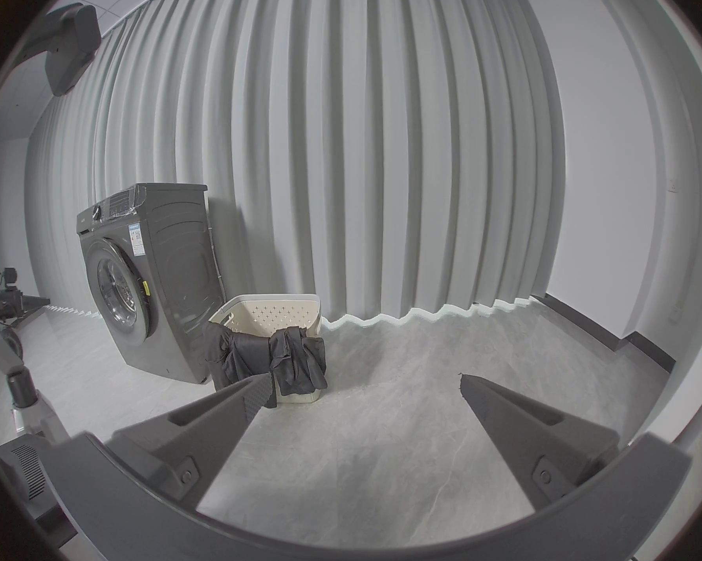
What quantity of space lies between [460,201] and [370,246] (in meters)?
0.587

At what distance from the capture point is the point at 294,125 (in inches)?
33.00

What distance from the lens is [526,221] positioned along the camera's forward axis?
101.9cm

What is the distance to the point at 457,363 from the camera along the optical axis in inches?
33.16

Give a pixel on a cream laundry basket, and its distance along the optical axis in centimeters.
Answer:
(271, 312), 82.3 centimeters

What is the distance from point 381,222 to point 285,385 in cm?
87.7

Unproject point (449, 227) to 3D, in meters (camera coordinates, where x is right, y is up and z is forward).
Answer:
(0.540, 0.292, 1.029)

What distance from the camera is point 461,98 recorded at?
0.792 m

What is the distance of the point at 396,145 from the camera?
0.892 meters

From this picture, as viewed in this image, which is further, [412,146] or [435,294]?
[435,294]

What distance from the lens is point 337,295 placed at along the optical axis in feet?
3.836

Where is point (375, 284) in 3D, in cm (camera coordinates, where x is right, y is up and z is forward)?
(13.9, -2.1, 116.5)

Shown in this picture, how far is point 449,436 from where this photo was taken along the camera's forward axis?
1.736 ft

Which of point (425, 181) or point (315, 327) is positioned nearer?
point (315, 327)

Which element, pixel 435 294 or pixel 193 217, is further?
pixel 435 294

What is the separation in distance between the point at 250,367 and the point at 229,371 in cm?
6.7

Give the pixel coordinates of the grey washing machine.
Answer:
(153, 276)

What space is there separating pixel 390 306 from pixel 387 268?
23.6cm

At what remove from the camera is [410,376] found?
807 millimetres
